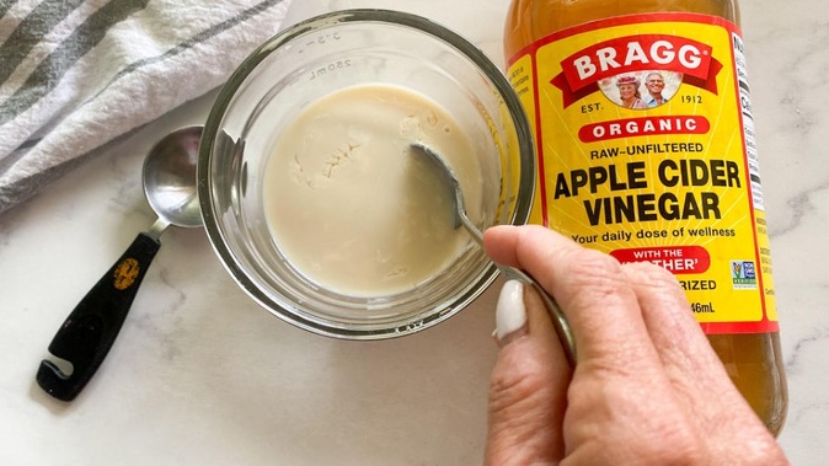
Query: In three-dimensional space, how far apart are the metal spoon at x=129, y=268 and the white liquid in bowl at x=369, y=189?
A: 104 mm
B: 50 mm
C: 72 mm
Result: A
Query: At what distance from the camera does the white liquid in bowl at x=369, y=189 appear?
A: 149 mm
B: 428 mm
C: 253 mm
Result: B
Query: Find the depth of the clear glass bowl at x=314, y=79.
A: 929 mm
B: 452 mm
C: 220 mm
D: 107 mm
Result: B
